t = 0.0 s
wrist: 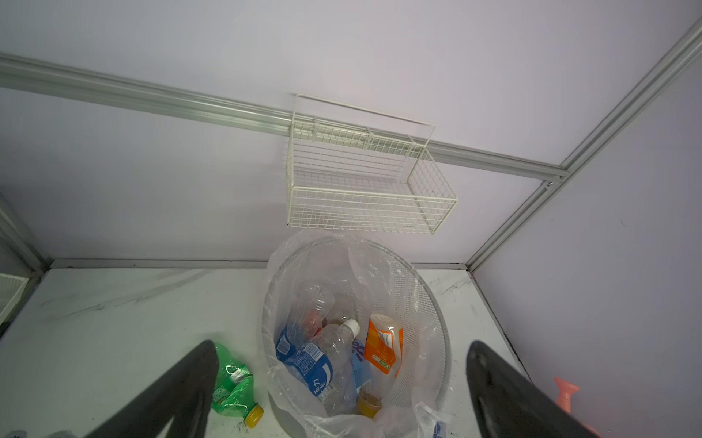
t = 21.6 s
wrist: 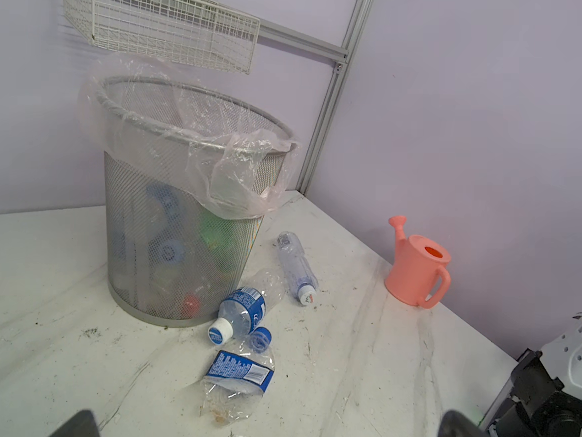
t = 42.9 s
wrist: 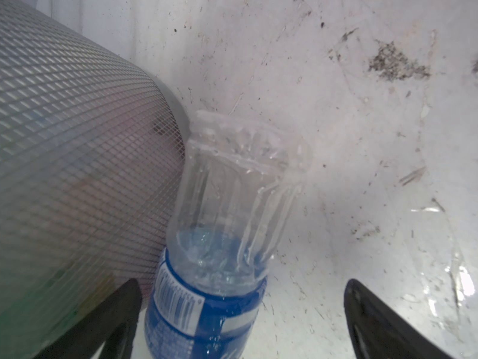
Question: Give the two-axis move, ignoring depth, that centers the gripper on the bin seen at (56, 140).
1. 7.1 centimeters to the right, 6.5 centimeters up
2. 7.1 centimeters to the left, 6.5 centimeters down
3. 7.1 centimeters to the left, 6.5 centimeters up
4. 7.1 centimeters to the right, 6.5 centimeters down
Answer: 3. 7.1 centimeters to the left, 6.5 centimeters up

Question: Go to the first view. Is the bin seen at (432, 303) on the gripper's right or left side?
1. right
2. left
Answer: 1. right

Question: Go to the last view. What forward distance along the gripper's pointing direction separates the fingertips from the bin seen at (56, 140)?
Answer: 1.4 centimeters

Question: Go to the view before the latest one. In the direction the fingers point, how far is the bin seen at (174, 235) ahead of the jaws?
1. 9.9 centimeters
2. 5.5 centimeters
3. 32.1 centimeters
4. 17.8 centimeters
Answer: 3. 32.1 centimeters

